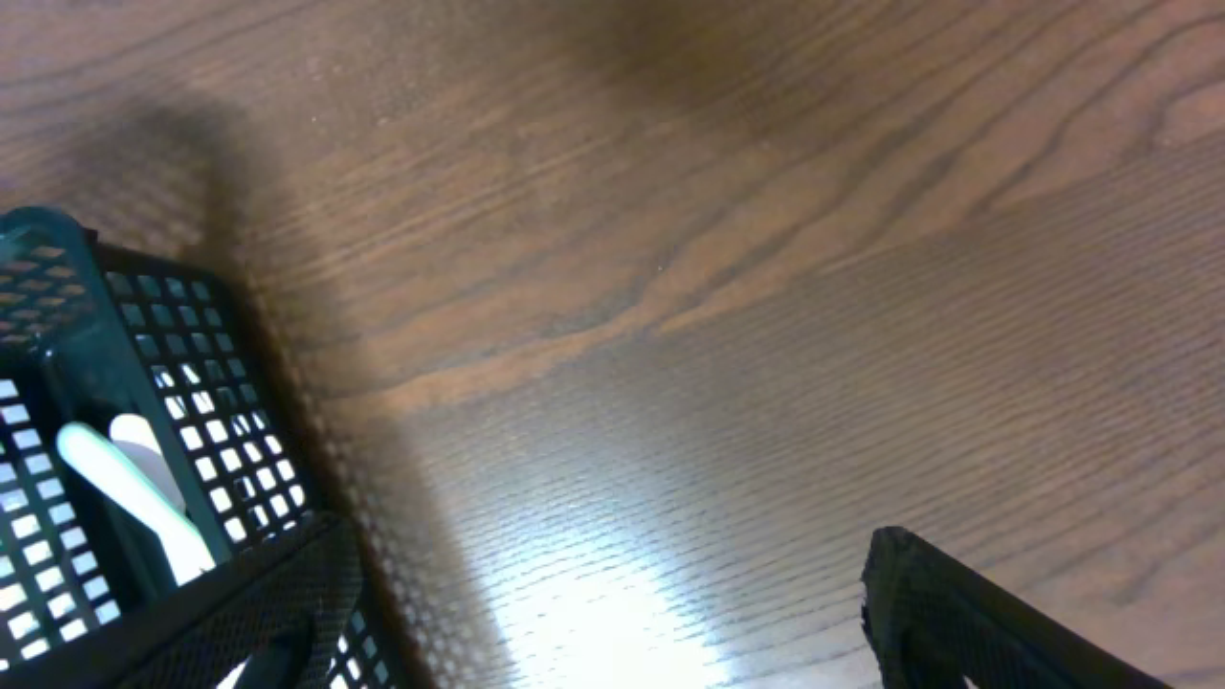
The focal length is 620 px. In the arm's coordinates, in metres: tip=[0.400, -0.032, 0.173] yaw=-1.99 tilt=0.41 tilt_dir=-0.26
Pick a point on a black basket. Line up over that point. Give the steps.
Black basket: at (121, 322)
Spot straight below the gripper: (637, 411)
Error right in the image ≈ -0.169 m
Error up in the image ≈ 0.038 m
Image right, in the arm's axes = (cos(yaw), sin(yaw)) = (cos(-1.99), sin(-1.99)) = (-0.407, -0.913)
Image up, in the arm's axes = (-sin(yaw), cos(yaw)) = (0.913, -0.407)
Move = error right * image right + error up * image up = -0.169 * (-0.407, -0.913) + 0.038 * (0.913, -0.407) = (0.103, 0.139) m
Target = tip + move = (0.400, -0.032) + (0.103, 0.139) = (0.503, 0.107) m
Distance to move = sqrt(0.103^2 + 0.139^2) = 0.173 m
Already lined up (within 0.02 m)? 0.173 >= 0.02, so no
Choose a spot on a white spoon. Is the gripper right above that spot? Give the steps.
White spoon: at (90, 452)
Spot straight below the gripper: (637, 411)
Error right in the image ≈ -0.246 m
Error up in the image ≈ -0.021 m
Image right, in the arm's axes = (cos(yaw), sin(yaw)) = (cos(-1.99), sin(-1.99)) = (-0.407, -0.913)
Image up, in the arm's axes = (-sin(yaw), cos(yaw)) = (0.913, -0.407)
Move = error right * image right + error up * image up = -0.246 * (-0.407, -0.913) + (-0.021) * (0.913, -0.407) = (0.081, 0.233) m
Target = tip + move = (0.400, -0.032) + (0.081, 0.233) = (0.481, 0.201) m
Distance to move = sqrt(0.081^2 + 0.233^2) = 0.247 m
Lined up (within 0.02 m)? 0.247 >= 0.02, so no
